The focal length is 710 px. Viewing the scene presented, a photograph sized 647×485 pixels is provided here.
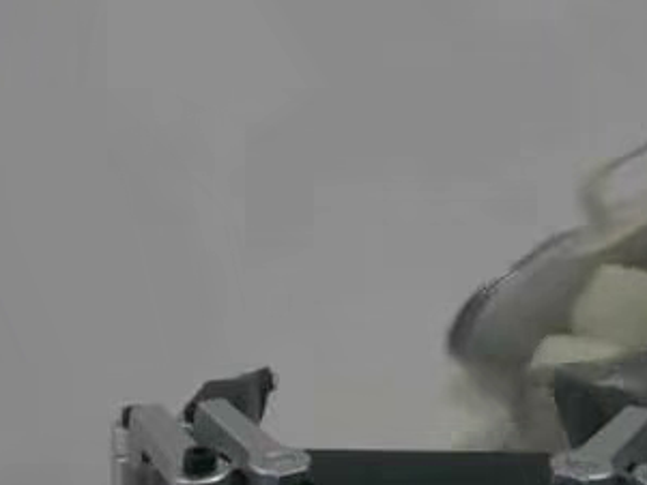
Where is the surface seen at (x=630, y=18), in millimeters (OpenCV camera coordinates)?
(327, -239, 720)

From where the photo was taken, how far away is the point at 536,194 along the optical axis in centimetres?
73.1

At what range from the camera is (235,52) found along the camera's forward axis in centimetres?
73.5

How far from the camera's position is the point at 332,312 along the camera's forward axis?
2.417 ft

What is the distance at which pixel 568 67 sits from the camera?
72.6 cm

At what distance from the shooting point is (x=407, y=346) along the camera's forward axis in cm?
73.6

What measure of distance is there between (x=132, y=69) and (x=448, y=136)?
33.2cm

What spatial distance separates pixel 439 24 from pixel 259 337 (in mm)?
375

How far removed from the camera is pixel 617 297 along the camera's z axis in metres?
0.45

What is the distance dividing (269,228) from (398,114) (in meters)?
0.18

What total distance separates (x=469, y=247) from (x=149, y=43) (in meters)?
0.39

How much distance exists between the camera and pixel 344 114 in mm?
733

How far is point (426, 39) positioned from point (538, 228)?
23.0 centimetres

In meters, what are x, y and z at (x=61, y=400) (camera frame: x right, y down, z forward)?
(-0.262, 0.158, 0.741)

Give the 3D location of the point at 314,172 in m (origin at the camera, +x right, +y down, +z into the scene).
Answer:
(-0.008, -0.072, 0.735)

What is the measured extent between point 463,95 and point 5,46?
47.1 cm

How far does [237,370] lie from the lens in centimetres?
73.8

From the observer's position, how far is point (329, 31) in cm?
73.2
